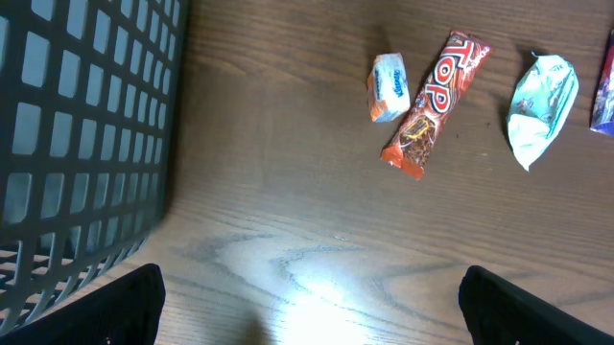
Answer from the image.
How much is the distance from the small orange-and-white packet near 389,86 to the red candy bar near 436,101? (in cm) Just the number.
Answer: 8.2
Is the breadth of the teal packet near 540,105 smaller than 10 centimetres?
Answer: Yes
